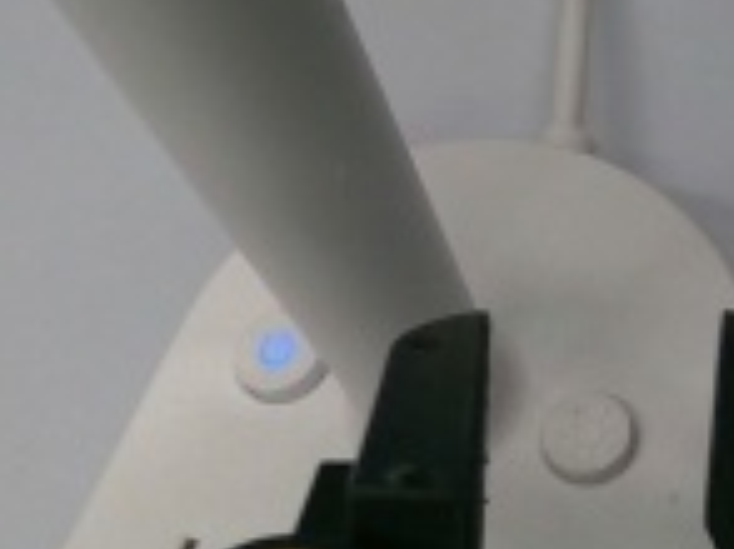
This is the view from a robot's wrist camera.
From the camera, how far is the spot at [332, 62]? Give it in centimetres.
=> 9.9cm
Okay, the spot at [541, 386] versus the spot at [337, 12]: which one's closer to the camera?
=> the spot at [337, 12]
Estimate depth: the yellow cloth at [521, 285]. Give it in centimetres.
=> This photo doesn't show any yellow cloth.
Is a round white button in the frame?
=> yes
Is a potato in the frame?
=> no
